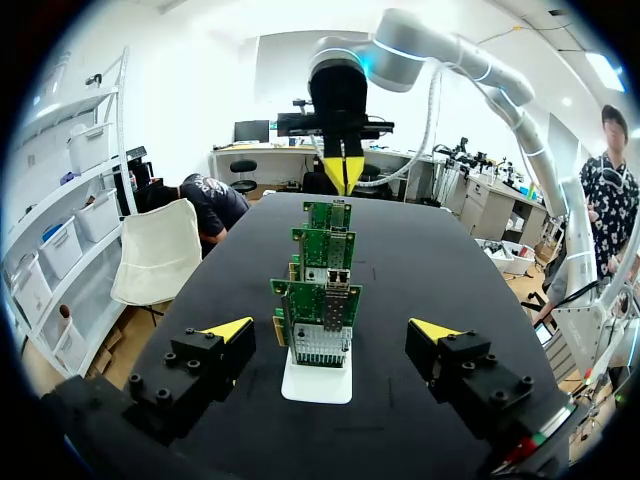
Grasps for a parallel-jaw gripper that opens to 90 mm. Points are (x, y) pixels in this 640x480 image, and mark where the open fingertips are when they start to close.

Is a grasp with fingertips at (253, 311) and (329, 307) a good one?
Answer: No

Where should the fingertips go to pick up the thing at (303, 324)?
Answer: [[258, 298], [371, 300]]

